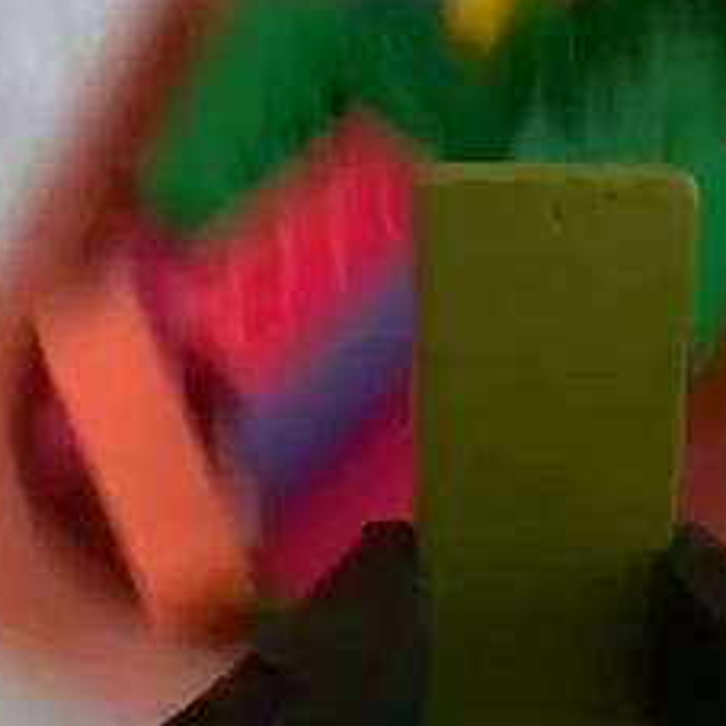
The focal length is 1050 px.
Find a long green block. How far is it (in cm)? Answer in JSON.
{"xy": [548, 471], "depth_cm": 9.2}
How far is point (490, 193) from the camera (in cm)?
8.6
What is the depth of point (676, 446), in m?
0.092
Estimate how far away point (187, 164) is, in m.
0.234
